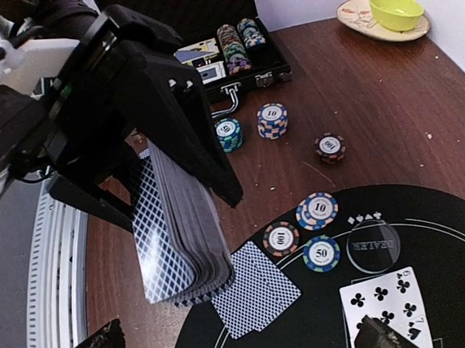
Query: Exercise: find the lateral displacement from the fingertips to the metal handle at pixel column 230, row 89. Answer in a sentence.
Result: Relative to the jaws, the side-to-side position of the metal handle at pixel column 230, row 89 is 1.6 cm left.
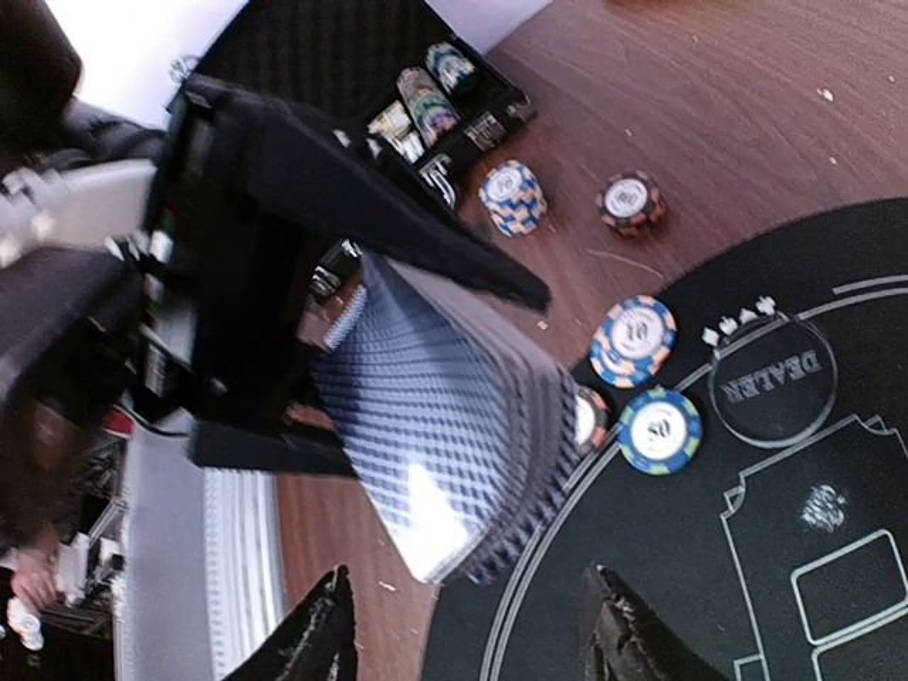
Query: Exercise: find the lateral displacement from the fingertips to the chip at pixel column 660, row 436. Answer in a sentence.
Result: Relative to the jaws, the side-to-side position of the chip at pixel column 660, row 436 is 8.9 cm right.
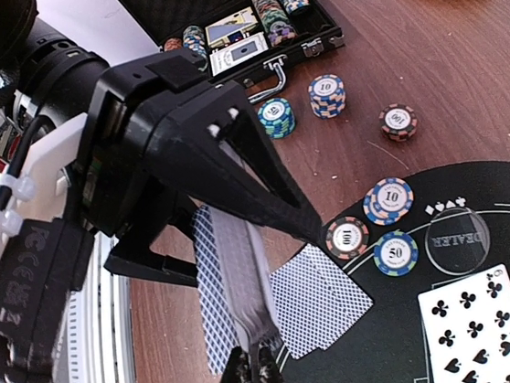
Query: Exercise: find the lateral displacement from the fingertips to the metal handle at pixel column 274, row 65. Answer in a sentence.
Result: Relative to the jaws, the side-to-side position of the metal handle at pixel column 274, row 65 is 3.3 cm right.
